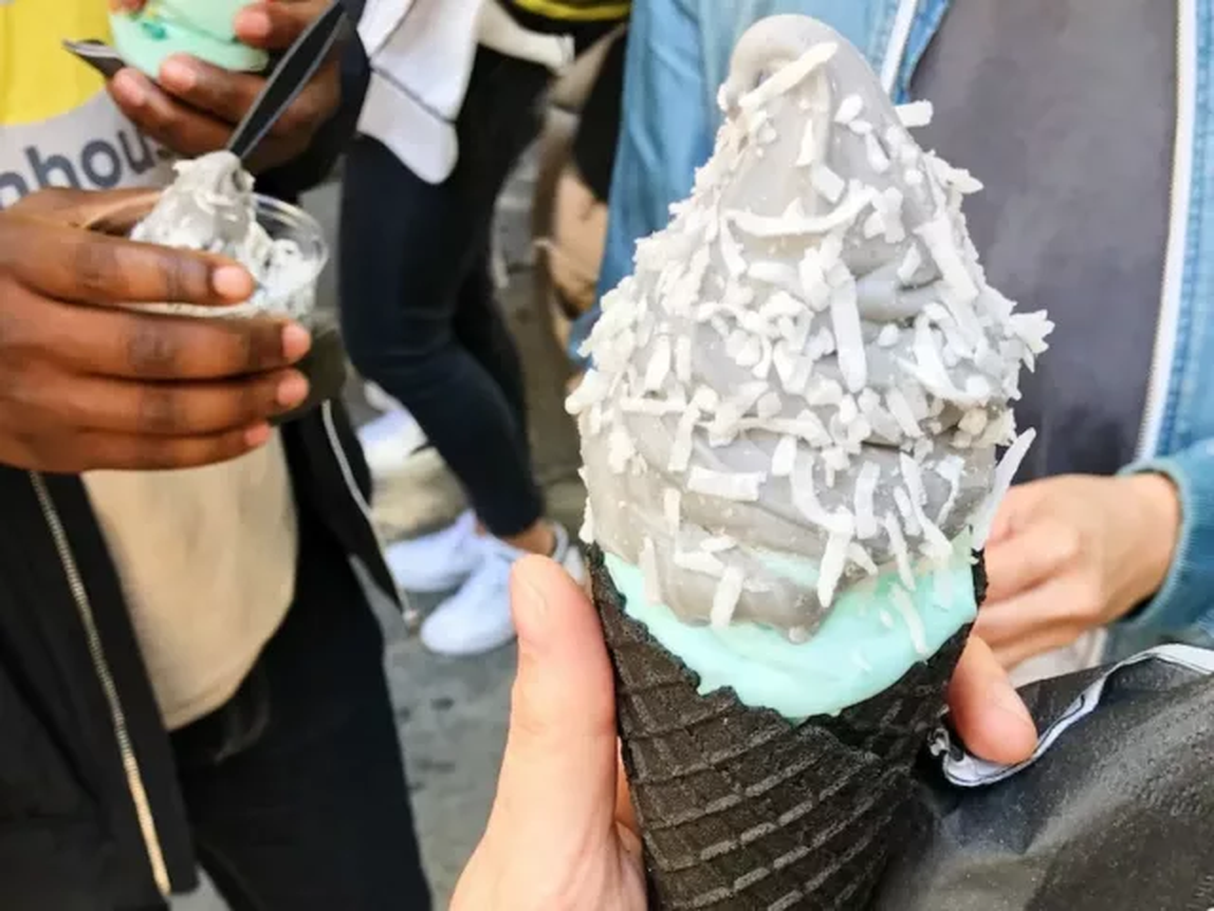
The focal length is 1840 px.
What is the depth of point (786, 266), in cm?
48.7
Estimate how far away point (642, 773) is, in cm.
53.8
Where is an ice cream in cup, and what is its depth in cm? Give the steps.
Pixel: (251, 243)
Opposite edges: (173, 183), (346, 369)
Size in pixels = sqrt((346 - 173)^2 + (369 - 183)^2) = 254 px
Real size: about 9.0 cm
Depth = focal length * real size / size in pixels = 1840 * 9.0 / 254 = 65.2 cm
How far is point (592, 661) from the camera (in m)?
0.529
